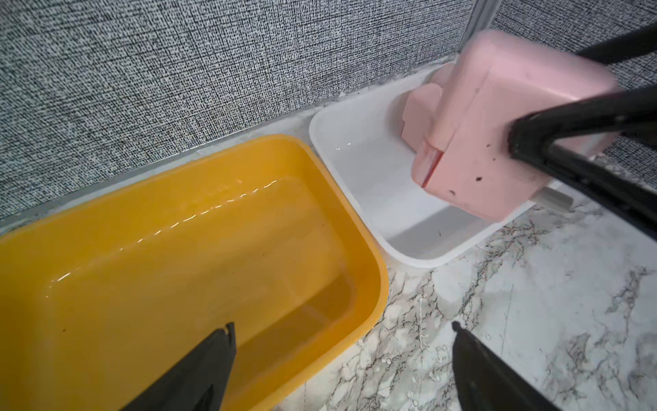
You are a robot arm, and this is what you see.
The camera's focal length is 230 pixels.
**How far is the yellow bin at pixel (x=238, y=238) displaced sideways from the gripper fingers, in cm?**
Left: 12.5 cm.

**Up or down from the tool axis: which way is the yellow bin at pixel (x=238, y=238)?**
Down.

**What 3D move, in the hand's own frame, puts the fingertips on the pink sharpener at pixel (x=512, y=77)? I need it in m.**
Right: 0.076 m, up: 0.091 m, forward: 0.051 m.

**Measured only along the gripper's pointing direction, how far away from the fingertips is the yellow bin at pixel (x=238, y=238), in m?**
0.183 m.

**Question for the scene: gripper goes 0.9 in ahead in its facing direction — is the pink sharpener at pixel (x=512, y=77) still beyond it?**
Yes.

